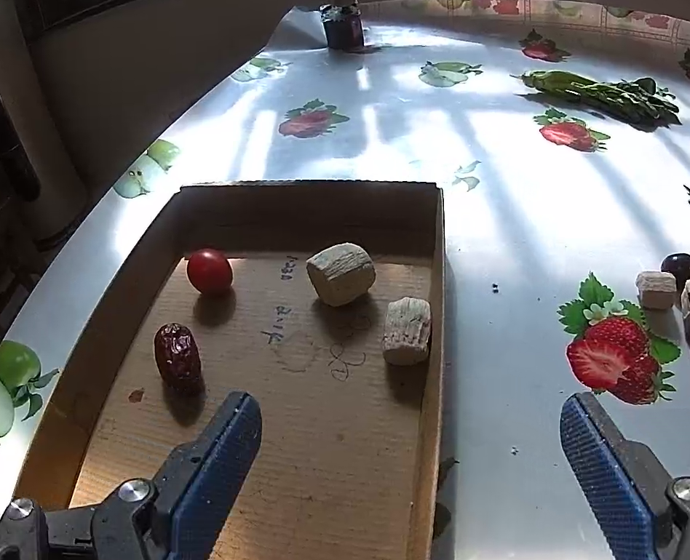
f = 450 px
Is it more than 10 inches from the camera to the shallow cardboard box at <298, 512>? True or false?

False

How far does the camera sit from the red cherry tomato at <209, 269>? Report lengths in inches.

About 10.9 inches.

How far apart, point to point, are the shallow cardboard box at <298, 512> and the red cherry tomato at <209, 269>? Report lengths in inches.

That's roughly 6.2 inches.

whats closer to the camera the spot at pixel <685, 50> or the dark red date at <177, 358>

Should be the dark red date at <177, 358>.

